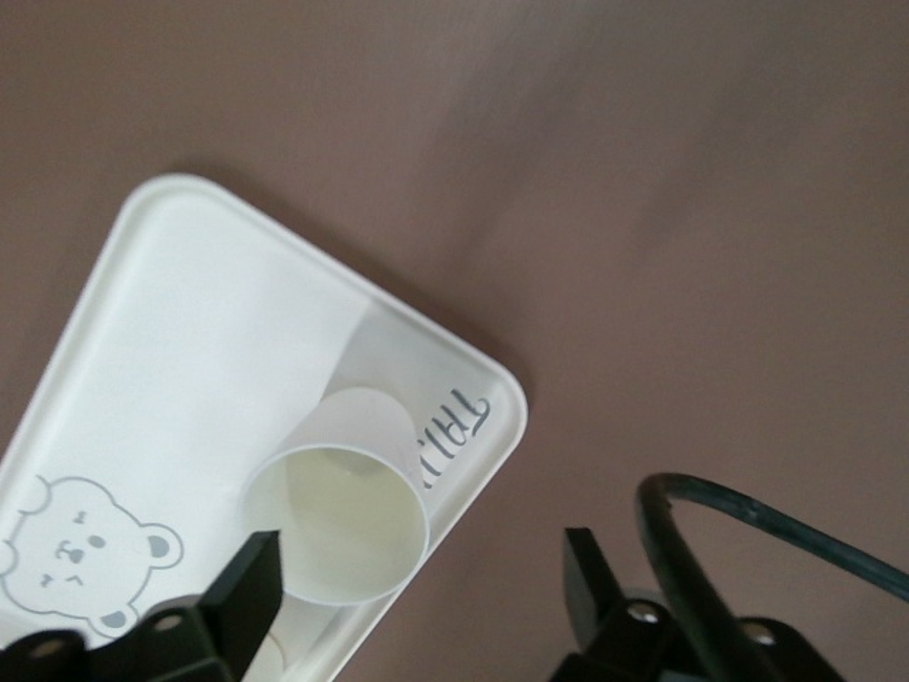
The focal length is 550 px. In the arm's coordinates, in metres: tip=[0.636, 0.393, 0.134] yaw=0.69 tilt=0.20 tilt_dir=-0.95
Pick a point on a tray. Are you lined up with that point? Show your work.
Tray: pixel (171, 341)
Going straight down, the gripper lands at: (437, 383)
Error right in the image ≈ -0.134 m
Error up in the image ≈ 0.024 m
Image right, in the arm's axes = (cos(yaw), sin(yaw)) = (cos(0.69), sin(0.69)) = (0.771, 0.637)
Image up, in the arm's axes = (-sin(yaw), cos(yaw)) = (-0.637, 0.771)
Move = error right × image right + error up × image up = -0.134 × (0.771, 0.637) + 0.024 × (-0.637, 0.771) = (-0.119, -0.067) m
Goal = tip + move = (0.636, 0.393) + (-0.119, -0.067) = (0.517, 0.326) m
Distance to move = √((-0.119)² + (-0.067)²) = 0.137 m
Lined up (within 0.02 m)? 0.137 ≥ 0.02, so no
